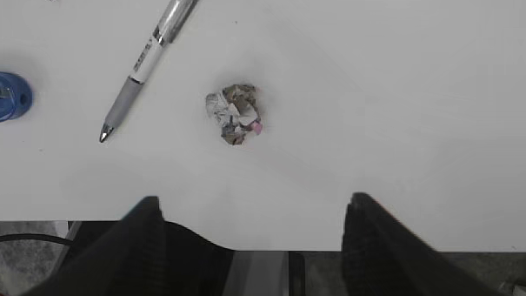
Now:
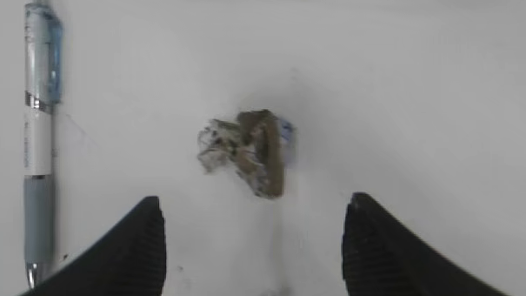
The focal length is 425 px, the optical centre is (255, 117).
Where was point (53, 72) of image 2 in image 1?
out of view
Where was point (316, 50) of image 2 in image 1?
out of view
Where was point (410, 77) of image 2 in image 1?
out of view
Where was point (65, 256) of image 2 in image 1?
out of view
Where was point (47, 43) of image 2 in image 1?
out of view
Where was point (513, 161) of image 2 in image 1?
out of view
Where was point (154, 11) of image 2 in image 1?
out of view
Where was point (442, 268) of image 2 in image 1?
on the gripper
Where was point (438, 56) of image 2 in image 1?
out of view
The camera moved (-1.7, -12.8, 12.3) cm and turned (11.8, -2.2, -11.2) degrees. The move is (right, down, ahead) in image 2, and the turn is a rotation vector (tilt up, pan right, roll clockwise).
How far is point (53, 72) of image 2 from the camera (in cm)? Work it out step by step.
Match in image 1: out of view, so can't triangulate
Depth ≈ 21.1 cm
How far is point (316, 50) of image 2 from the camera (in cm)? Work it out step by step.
Match in image 1: out of view, so can't triangulate
Depth ≈ 19.7 cm
